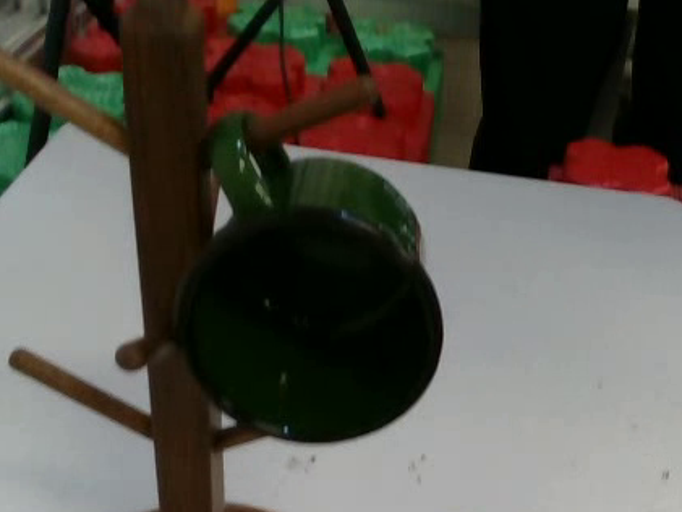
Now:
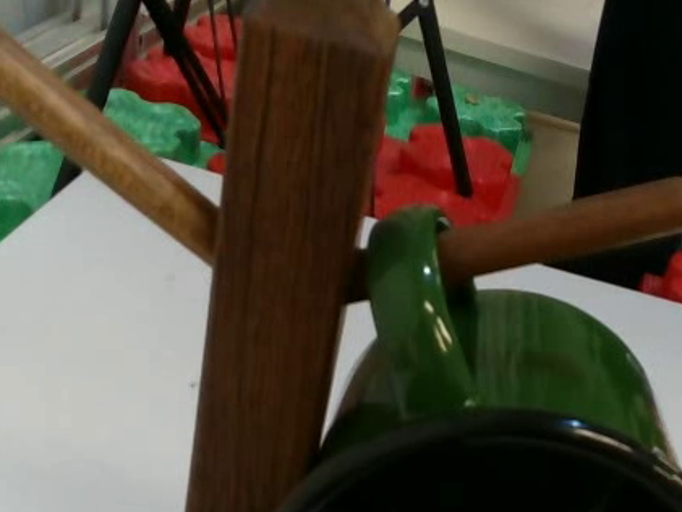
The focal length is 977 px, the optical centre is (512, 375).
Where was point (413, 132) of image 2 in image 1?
[331, 66]
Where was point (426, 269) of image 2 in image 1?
[238, 141]
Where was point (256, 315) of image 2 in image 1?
[155, 179]
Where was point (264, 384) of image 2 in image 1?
[167, 218]
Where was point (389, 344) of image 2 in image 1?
[223, 183]
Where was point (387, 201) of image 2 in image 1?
[312, 131]
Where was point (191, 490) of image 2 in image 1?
[142, 287]
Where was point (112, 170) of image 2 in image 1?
[66, 113]
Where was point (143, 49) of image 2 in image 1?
[81, 27]
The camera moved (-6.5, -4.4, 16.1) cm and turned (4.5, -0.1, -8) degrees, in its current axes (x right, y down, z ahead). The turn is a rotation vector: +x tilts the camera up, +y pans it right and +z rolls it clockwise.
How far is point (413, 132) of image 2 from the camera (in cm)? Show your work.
Same point in image 1: (331, 66)
Lens distortion: small
Corrected for the turn = (331, 66) rotated by (-4.5, 0.1, 8) degrees = (375, 127)
Shift in x = 375 - 413 = -38 px
Pixels from centre = 375 - 512 = -137 px
Depth = (focal length * move right - pixels from centre * move ahead) / shift = (977 * (-6.5) - (-137) * 16.1) / (-38) = (-6350.5 - (-2205.7)) / (-38) = -4144.8 / (-38) = 109.1 cm
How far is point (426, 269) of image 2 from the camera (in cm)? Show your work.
Same point in image 1: (238, 141)
Lens distortion: small
Corrected for the turn = (238, 141) rotated by (-4.5, 0.1, 8) degrees = (274, 186)
Shift in x = 274 - 426 = -152 px
Pixels from centre = 274 - 512 = -238 px
Depth = (focal length * move right - pixels from centre * move ahead) / shift = (977 * (-6.5) - (-238) * 16.1) / (-152) = (-6350.5 - (-3831.8)) / (-152) = -2518.7 / (-152) = 16.6 cm
